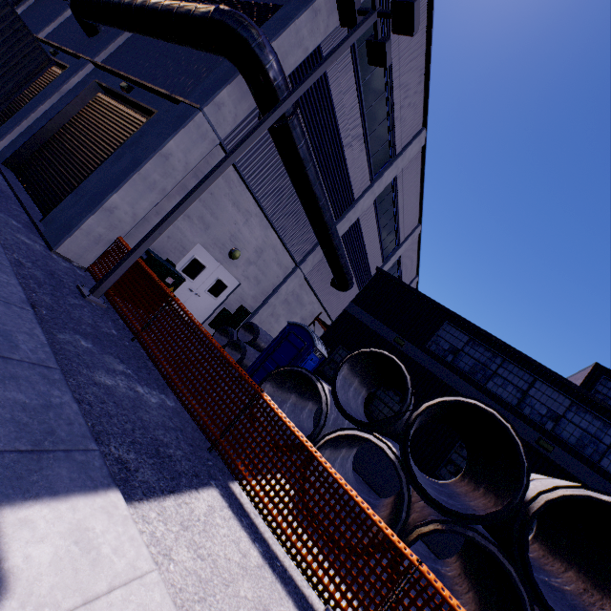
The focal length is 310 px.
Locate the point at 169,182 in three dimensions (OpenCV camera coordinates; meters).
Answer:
(-3.69, -3.33, 8.30)

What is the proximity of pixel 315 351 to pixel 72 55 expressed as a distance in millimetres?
16233

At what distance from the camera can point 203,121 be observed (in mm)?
8055

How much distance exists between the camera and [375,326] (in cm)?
1417

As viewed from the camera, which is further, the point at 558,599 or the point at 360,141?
the point at 360,141

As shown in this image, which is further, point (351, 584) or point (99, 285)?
point (99, 285)

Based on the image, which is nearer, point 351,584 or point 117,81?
point 351,584

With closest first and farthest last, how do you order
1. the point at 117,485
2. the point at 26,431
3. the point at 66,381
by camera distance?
the point at 26,431
the point at 117,485
the point at 66,381

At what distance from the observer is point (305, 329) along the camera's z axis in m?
11.0

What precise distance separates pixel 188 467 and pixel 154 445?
0.56 m

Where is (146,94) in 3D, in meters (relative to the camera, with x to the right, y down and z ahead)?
(-4.98, -6.59, 9.56)

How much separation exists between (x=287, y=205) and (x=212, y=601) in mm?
11622

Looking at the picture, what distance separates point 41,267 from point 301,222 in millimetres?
9370

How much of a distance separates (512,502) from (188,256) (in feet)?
33.9

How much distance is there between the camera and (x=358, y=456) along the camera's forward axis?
12.2 meters

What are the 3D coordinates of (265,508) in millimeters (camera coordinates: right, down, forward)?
(-558, 2859, 4305)

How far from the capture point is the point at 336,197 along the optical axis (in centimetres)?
1419

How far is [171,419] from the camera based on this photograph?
16.1 feet

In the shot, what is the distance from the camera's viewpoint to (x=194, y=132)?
8.03 m

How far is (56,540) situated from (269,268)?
1199cm

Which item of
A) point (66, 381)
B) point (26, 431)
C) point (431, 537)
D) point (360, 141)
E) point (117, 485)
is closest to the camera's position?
point (26, 431)

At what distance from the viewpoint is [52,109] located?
11.4m

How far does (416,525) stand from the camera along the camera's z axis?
17.1ft
